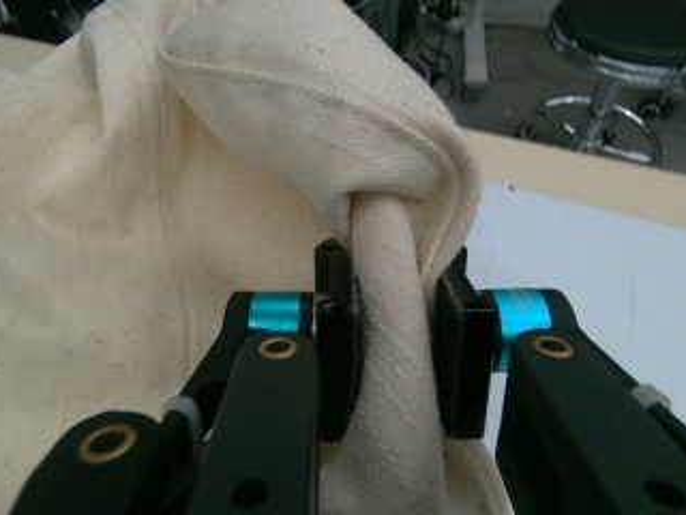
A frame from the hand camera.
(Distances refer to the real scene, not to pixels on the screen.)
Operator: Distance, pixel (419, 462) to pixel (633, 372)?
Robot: roughly 178 millimetres
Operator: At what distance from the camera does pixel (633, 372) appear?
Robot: roughly 211 millimetres
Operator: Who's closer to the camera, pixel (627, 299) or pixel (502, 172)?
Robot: pixel (627, 299)
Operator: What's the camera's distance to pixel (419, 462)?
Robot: roughly 79 millimetres
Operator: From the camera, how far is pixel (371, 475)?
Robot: roughly 79 millimetres
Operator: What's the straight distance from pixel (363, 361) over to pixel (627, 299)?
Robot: roughly 205 millimetres
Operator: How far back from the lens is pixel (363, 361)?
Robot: roughly 85 millimetres
